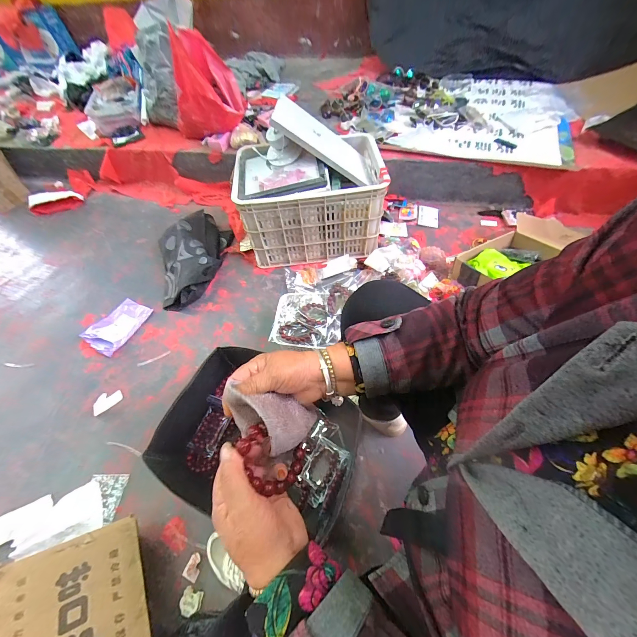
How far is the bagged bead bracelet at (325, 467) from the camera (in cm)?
65.9
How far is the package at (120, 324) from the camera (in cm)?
98.9
